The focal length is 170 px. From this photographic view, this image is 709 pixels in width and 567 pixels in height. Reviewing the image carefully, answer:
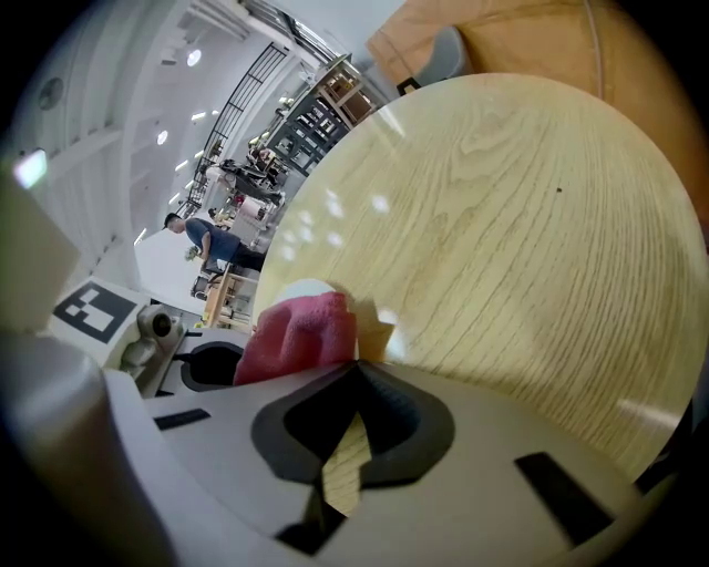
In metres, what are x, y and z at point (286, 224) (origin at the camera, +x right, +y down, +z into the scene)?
(-0.160, -0.127, 0.356)

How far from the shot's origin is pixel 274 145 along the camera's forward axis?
66.27 inches

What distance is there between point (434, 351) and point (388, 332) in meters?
0.033

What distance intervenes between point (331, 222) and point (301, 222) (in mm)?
107

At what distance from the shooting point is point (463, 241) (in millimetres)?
91

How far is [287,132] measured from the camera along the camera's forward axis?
158.1 cm

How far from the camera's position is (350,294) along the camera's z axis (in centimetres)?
14.3

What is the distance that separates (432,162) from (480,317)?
13.6 cm

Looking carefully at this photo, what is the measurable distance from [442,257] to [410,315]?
42mm

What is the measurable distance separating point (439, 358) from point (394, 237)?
92 mm

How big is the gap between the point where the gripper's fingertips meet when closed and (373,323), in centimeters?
3.1

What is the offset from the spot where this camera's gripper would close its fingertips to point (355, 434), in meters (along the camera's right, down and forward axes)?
(0.006, 0.070, -0.003)

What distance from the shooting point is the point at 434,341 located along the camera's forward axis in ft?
0.279

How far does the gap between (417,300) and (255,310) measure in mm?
331

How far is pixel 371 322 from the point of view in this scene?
0.388 ft

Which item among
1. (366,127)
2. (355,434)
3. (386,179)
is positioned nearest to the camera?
(355,434)

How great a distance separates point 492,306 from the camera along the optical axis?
7.0cm

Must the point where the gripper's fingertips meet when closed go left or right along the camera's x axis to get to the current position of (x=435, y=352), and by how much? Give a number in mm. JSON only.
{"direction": "right", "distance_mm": 51}

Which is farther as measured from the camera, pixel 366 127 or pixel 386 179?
pixel 366 127

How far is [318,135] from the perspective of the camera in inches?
69.69

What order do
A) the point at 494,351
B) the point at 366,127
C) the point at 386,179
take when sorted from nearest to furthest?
the point at 494,351, the point at 386,179, the point at 366,127

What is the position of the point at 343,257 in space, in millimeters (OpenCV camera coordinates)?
(-12, -22, 167)

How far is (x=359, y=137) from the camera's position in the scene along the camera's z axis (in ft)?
0.854

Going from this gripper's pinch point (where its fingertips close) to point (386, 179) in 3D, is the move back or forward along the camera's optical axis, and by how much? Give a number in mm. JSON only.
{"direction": "forward", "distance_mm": 56}

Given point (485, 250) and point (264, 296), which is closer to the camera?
point (485, 250)

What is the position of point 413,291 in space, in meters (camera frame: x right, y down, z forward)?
(0.037, 0.008, 0.104)

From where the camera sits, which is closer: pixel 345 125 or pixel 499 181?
pixel 499 181
